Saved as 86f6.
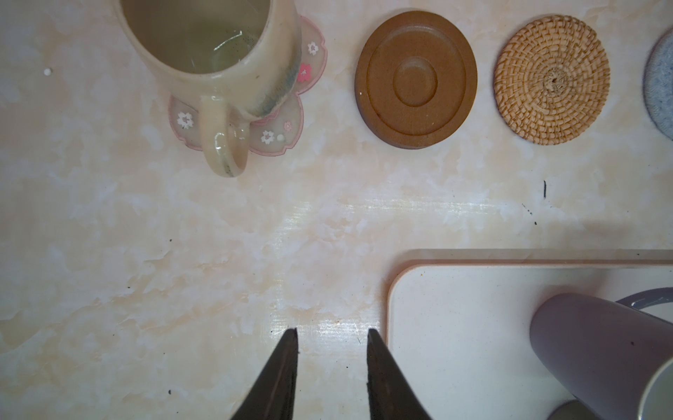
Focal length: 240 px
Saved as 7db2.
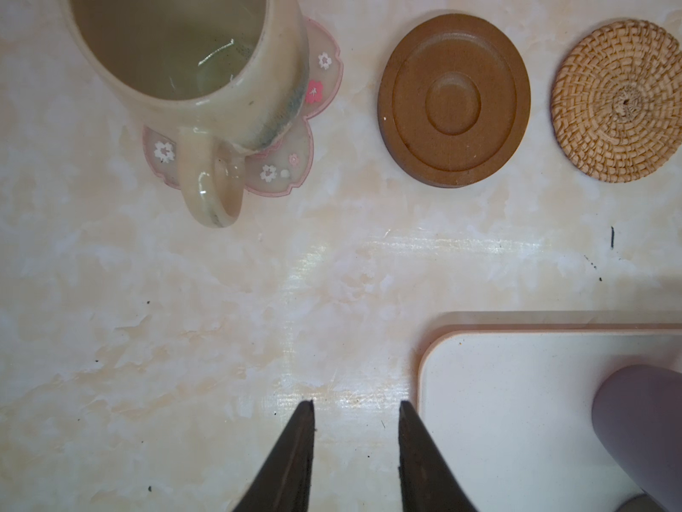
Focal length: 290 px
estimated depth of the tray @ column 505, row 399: 22.5 cm
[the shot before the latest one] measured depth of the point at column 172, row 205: 22.0 cm
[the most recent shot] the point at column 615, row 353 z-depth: 22.1 cm
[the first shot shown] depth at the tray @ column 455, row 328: 23.2 cm
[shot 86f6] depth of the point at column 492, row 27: 21.8 cm
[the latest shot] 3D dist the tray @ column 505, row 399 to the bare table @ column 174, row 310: 26.7 cm
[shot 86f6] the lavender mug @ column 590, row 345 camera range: 18.3 cm
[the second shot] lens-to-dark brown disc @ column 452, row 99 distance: 20.2 cm
